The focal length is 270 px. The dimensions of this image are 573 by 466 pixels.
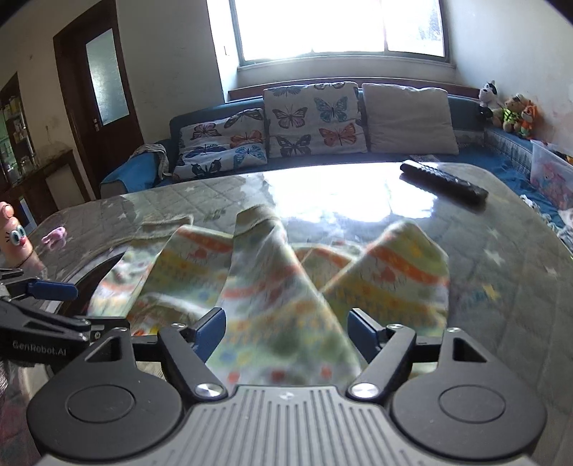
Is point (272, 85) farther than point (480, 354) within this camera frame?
Yes

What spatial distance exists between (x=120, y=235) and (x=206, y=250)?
0.21 m

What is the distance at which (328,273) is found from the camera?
24.0cm

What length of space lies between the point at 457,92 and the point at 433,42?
2.612 feet

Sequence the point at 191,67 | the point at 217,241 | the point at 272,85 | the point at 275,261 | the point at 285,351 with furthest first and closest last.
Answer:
the point at 272,85 → the point at 191,67 → the point at 217,241 → the point at 275,261 → the point at 285,351

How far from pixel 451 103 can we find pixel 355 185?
164.6 centimetres

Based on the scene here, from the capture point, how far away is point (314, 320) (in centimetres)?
17.2

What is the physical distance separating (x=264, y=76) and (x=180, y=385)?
2.55 m

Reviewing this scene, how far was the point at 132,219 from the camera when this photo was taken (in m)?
0.43

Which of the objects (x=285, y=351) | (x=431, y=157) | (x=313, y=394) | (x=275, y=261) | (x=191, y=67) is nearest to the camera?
(x=313, y=394)

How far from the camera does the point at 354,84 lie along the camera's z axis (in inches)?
55.22

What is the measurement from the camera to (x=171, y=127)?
1707 millimetres

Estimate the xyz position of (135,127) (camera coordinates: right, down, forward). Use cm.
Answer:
(-127.6, -102.3, 182.2)

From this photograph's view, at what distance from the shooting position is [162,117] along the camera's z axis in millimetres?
1764

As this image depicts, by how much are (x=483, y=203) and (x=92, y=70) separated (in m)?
3.16

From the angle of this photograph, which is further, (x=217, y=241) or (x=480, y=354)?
(x=217, y=241)

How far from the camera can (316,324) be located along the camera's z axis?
0.17 metres

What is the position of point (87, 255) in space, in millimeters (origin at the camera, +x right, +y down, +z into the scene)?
(-335, 12, 359)

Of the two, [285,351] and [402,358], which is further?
[285,351]

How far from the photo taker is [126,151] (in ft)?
6.94

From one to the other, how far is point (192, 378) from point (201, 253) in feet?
0.80

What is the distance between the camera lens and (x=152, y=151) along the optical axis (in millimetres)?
1525

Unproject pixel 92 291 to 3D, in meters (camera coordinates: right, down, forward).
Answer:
(-0.262, 0.058, 0.287)
